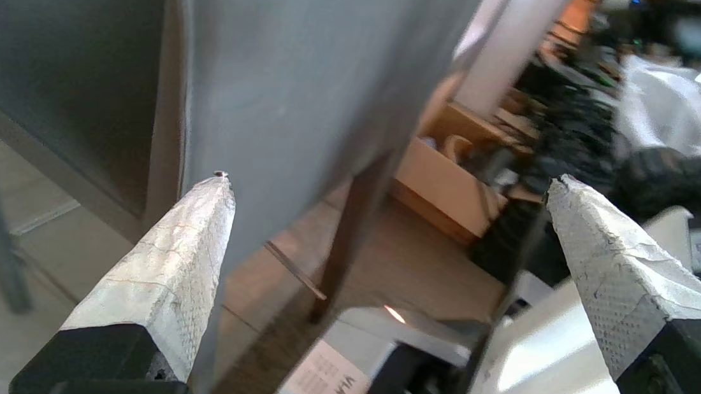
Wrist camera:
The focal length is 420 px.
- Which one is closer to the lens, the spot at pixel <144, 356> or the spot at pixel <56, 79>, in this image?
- The spot at pixel <144, 356>
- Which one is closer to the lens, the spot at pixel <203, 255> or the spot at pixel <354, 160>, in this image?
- The spot at pixel <203, 255>
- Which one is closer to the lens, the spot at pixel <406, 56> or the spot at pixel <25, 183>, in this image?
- The spot at pixel <406, 56>
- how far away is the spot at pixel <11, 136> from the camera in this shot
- 330 millimeters
